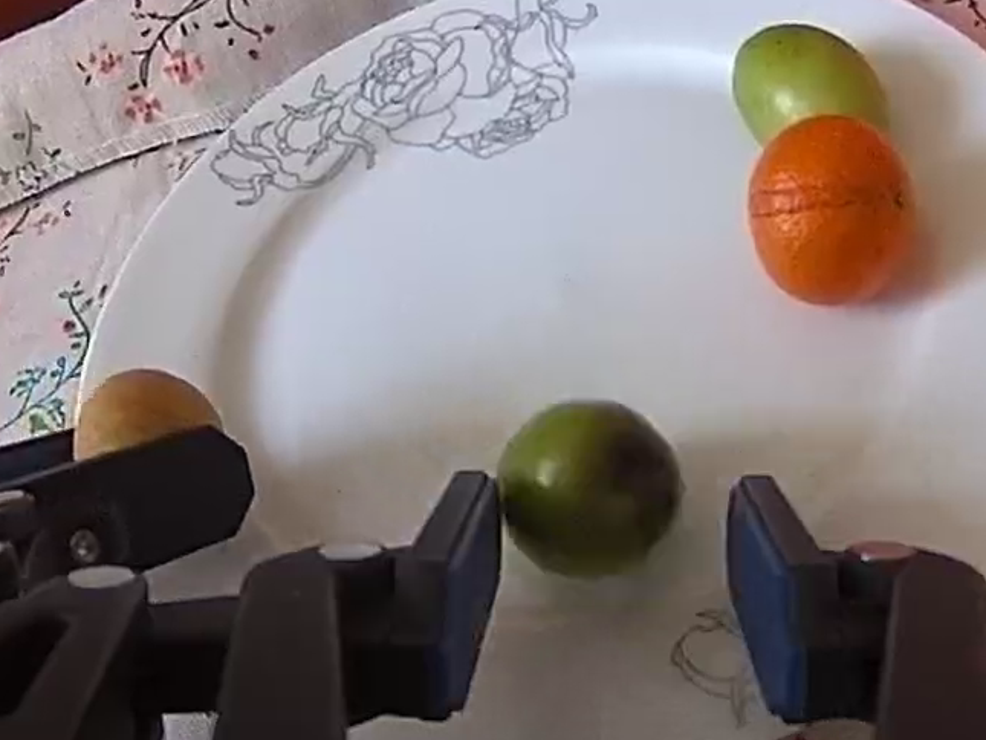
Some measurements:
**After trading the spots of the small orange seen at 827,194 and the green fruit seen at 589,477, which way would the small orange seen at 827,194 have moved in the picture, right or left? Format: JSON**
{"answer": "left"}

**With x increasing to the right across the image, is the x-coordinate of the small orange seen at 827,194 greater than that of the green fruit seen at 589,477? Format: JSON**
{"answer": "yes"}

